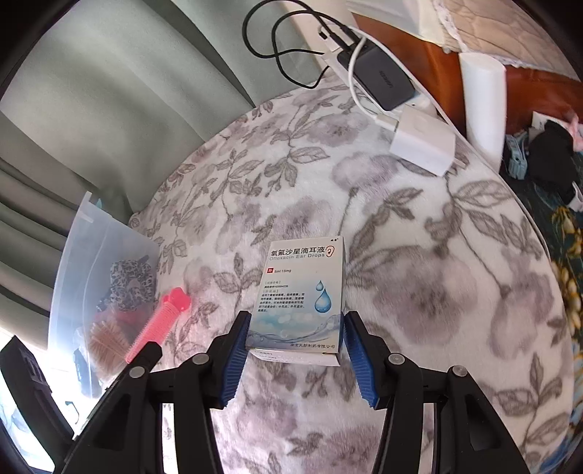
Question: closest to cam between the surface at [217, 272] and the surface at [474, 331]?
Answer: the surface at [474, 331]

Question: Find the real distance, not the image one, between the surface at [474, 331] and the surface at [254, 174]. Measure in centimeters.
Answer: 27 centimeters

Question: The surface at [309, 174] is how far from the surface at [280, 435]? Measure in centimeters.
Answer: 24 centimeters

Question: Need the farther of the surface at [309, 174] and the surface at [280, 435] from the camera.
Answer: the surface at [309, 174]

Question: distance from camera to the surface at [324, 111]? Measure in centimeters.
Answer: 25 centimeters

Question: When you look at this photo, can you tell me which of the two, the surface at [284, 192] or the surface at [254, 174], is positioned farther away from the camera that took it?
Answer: the surface at [254, 174]

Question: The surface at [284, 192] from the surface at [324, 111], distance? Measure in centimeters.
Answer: 14 centimeters

